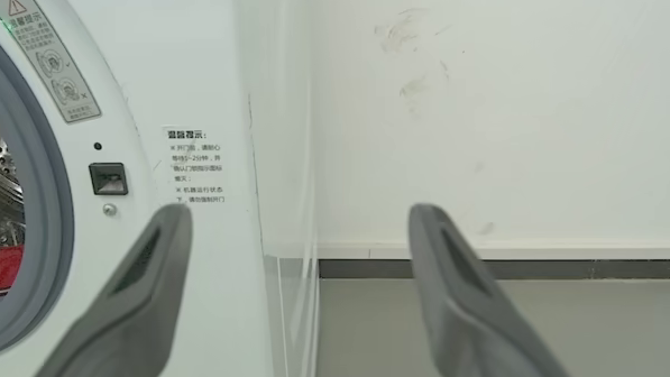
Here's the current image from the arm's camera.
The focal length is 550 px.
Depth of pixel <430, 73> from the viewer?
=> Somewhere near 0.919m.
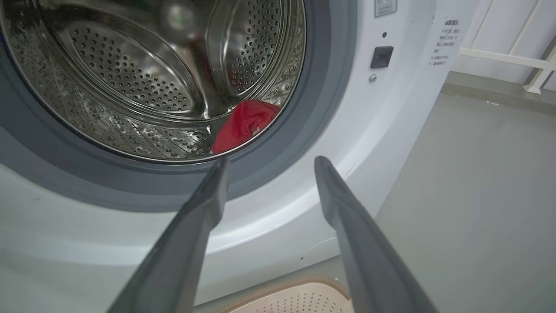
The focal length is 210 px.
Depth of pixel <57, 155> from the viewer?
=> Somewhere near 0.200m.
